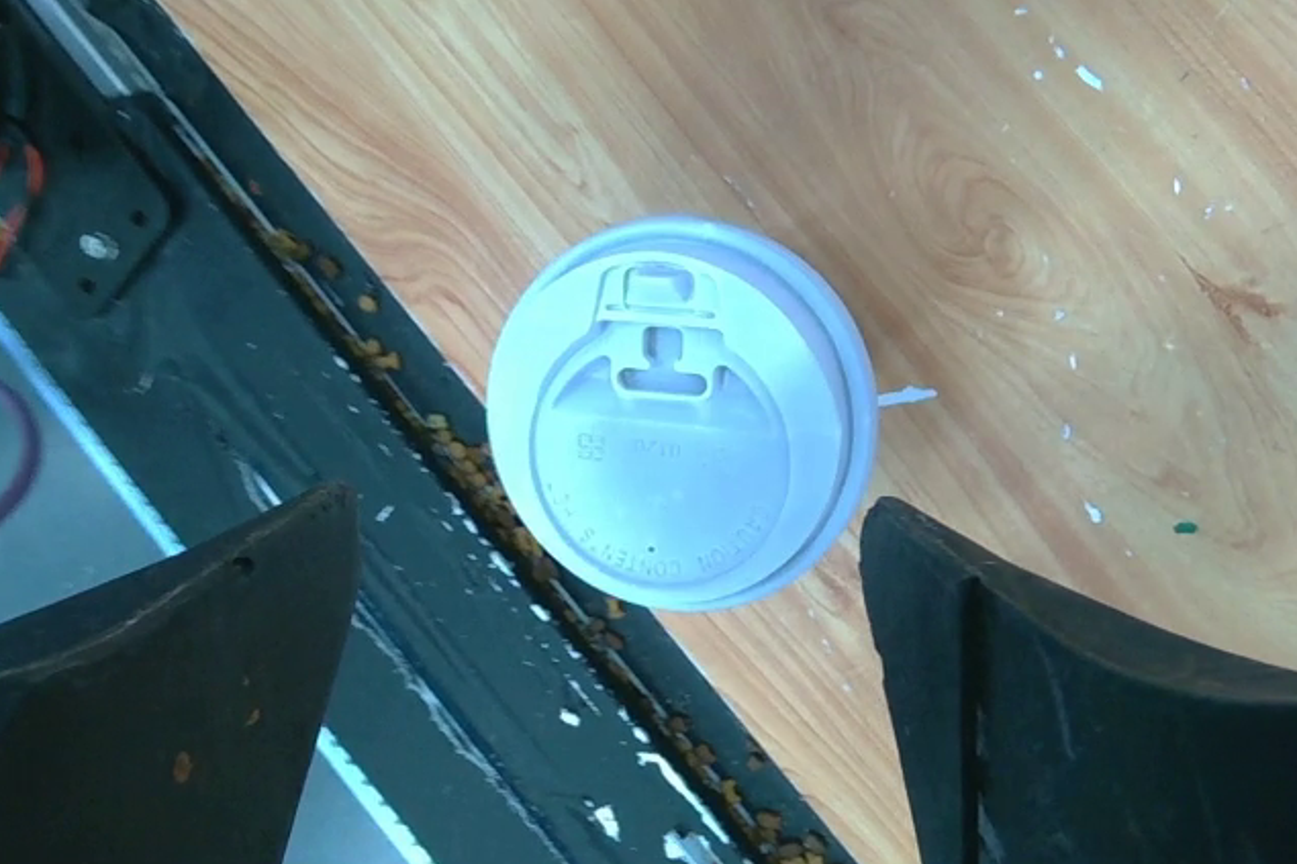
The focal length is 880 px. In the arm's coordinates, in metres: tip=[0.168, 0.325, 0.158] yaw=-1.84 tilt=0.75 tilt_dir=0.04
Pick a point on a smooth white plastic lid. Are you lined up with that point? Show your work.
Smooth white plastic lid: at (685, 413)
Where the gripper would land if lowered vertically: (666, 454)
Offset right in the image ~ 0.004 m
Offset up in the image ~ 0.009 m
Image right, in the arm's axes = (cos(yaw), sin(yaw)) = (cos(-1.84), sin(-1.84)) = (-0.266, -0.964)
Image up, in the arm's axes = (-sin(yaw), cos(yaw)) = (0.964, -0.266)
Move = offset right * image right + offset up * image up = 0.004 * (-0.266, -0.964) + 0.009 * (0.964, -0.266) = (0.008, -0.006) m
Goal = tip + move = (0.168, 0.325) + (0.008, -0.006) = (0.176, 0.319) m
Length of the move = sqrt(0.008**2 + (-0.006)**2) = 0.010 m
Lined up (within 0.02 m)? 0.010 < 0.02, so yes
